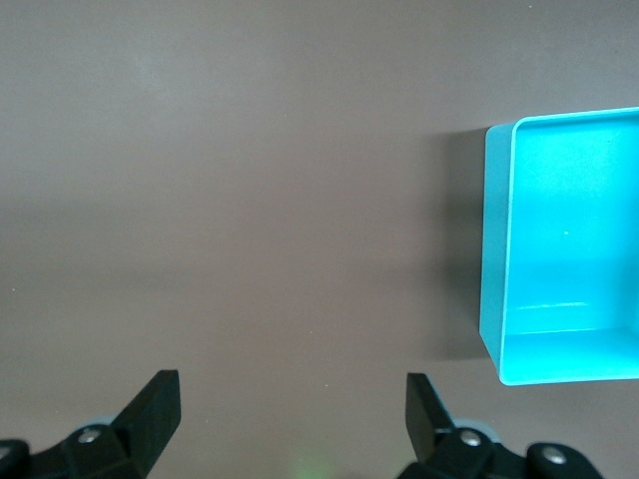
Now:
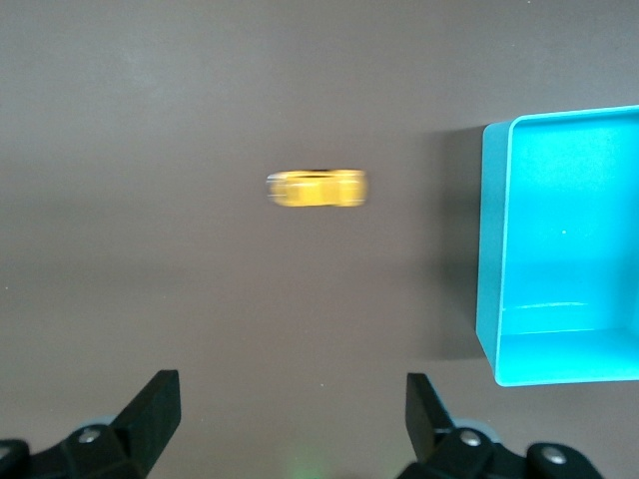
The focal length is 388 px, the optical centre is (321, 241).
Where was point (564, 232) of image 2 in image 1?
[566, 232]
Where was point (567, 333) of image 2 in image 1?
[570, 333]
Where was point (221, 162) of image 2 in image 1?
[226, 164]
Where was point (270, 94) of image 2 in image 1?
[275, 97]
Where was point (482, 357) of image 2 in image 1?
[486, 357]
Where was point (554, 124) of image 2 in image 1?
[556, 126]
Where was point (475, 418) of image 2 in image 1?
[476, 418]
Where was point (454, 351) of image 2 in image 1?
[458, 352]
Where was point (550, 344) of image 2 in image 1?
[553, 344]
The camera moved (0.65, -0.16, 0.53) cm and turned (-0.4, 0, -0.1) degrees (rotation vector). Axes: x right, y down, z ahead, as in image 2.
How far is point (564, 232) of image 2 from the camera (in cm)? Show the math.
In image 1: (566, 232)
Lens distortion: small
With the camera's turn undone = (566, 232) rotated by (0.4, 0, 0.1) degrees = (566, 230)
Disparity in x = 566 - 564 = 2 px, too small to triangulate
Estimated depth ≈ 51.4 cm
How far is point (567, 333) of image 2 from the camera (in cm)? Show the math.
In image 1: (570, 333)
Lens distortion: small
With the camera's turn undone = (570, 333) rotated by (0.4, 0, 0.1) degrees = (569, 331)
Disparity in x = 569 - 567 = 2 px, too small to triangulate
Estimated depth ≈ 54.9 cm
